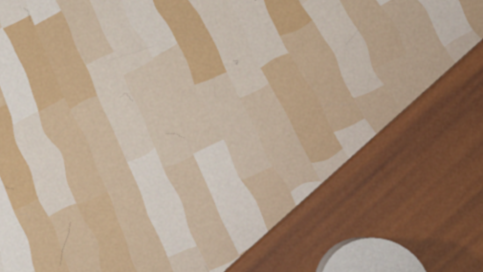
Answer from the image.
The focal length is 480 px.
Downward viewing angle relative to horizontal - 79°
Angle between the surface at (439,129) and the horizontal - 0°
